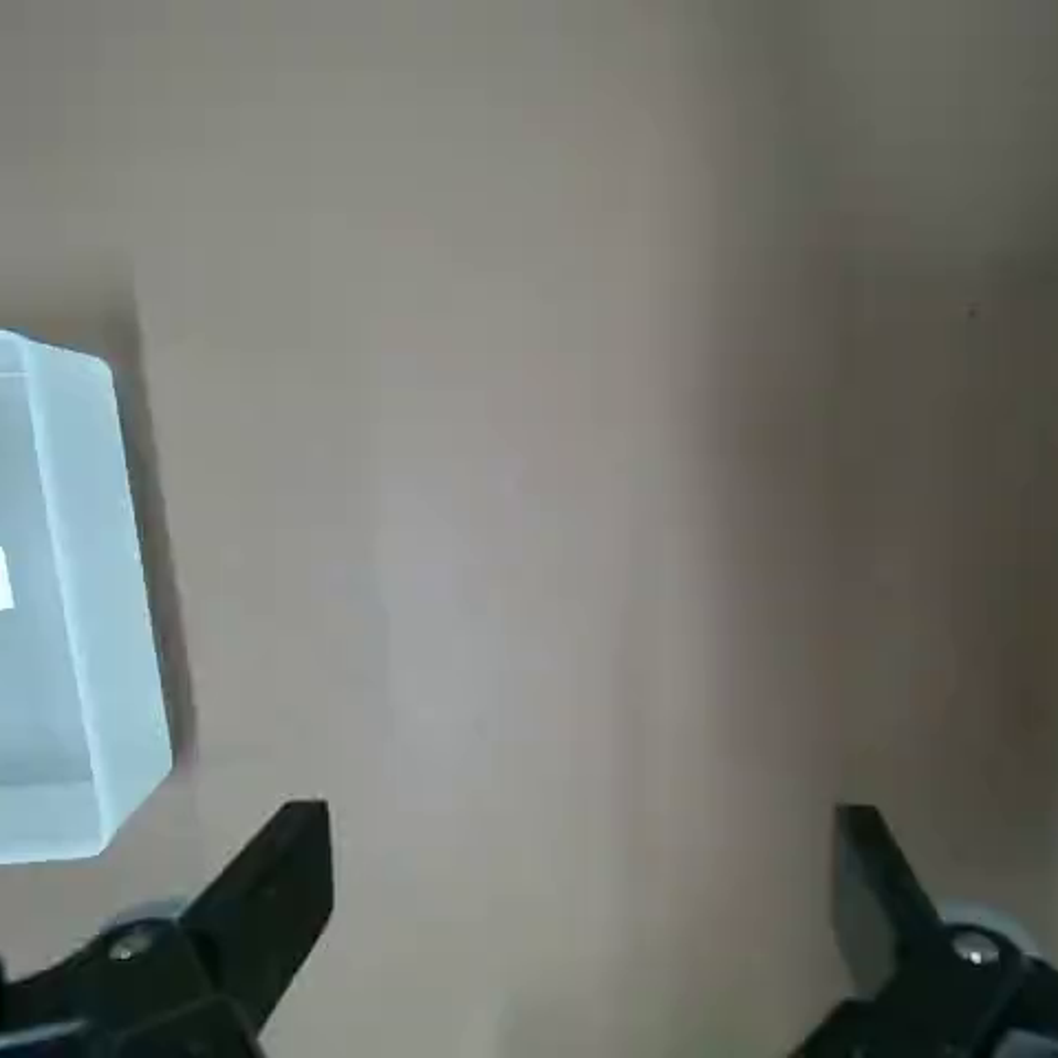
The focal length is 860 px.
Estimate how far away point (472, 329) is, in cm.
58.8
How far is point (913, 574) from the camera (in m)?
0.621
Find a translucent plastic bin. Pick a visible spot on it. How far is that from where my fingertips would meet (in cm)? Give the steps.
Where the fingertips would meet: pixel (586, 818), depth ≈ 15.6 cm
Translucent plastic bin: pixel (47, 748), depth ≈ 61.8 cm
Ahead = object depth − fingertip depth = 61.8 − 15.6 = 46.2 cm
Right of the fingertips ≈ -41.8 cm
Down from the fingertips ≈ 10.0 cm
Straight-line distance = √(ahead² + right² + down²) = √(46.2² + (-41.8)² + 10.0²) = 63.1 cm
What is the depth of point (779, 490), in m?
0.610
